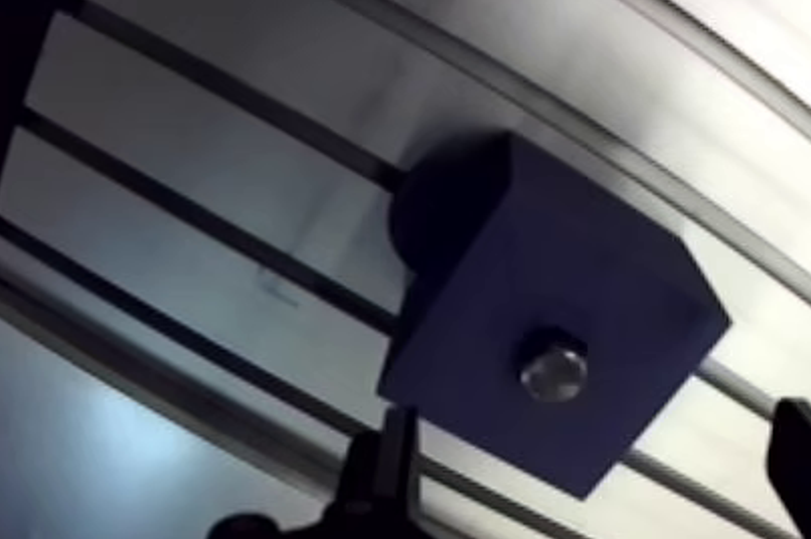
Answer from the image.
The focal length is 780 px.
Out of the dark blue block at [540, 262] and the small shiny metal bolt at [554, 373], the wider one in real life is the dark blue block.
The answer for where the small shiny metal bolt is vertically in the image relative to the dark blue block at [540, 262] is down.
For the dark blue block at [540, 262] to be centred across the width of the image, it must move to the left.
